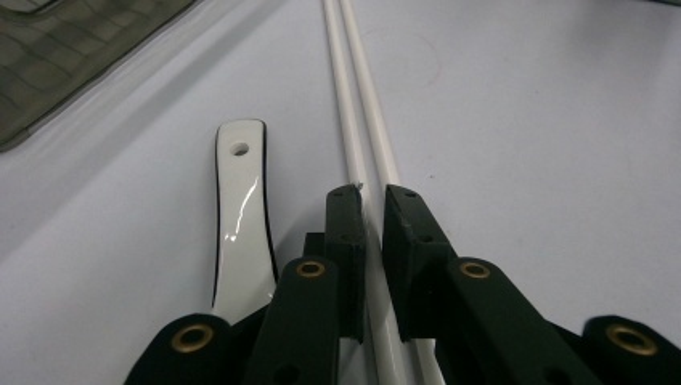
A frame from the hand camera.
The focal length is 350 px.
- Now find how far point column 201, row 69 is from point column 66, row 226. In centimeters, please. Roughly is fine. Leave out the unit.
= 8
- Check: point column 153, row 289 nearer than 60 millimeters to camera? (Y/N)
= N
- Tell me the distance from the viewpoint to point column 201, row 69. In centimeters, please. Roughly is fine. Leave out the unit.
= 14
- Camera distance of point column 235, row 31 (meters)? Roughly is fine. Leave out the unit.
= 0.16
